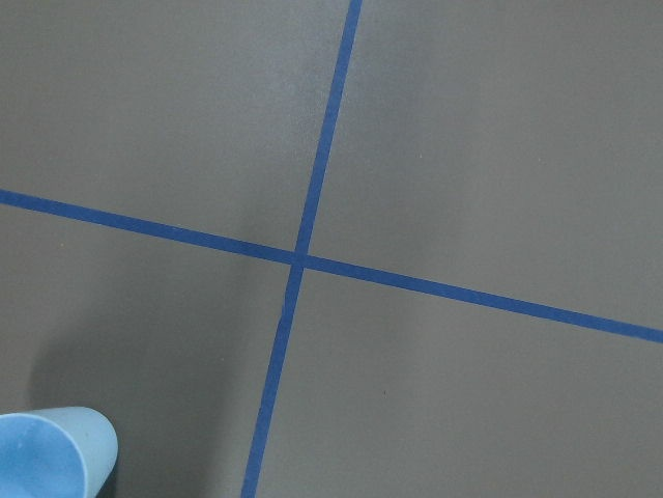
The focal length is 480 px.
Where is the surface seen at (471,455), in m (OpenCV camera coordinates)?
(0.106, 0.158, 0.361)

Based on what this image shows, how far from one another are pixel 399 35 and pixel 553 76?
5.50 inches

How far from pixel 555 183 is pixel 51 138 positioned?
15.85 inches

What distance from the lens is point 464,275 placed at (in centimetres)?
38.1

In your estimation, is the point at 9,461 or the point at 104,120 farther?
the point at 104,120

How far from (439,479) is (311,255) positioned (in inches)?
7.60

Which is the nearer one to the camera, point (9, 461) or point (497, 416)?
point (9, 461)

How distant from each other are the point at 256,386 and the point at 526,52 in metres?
0.359

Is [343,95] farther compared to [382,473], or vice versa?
[343,95]

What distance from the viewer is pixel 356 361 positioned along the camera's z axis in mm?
362

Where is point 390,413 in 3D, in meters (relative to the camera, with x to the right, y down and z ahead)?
(0.044, 0.125, 0.359)

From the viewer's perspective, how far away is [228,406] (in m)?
0.346

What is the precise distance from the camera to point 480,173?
395 mm

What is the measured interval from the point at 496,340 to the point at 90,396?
304 mm

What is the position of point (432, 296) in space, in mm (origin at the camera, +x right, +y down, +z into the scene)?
(79, 38, 375)

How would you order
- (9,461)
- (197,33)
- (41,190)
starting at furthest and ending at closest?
(197,33)
(41,190)
(9,461)

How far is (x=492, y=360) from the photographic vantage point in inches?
14.71

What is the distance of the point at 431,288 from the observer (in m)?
0.376

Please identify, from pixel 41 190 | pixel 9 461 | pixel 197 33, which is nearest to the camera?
pixel 9 461

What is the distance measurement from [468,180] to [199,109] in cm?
22.3

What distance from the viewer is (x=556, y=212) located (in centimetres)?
39.8

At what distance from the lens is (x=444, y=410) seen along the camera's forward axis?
364mm

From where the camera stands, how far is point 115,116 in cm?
36.7
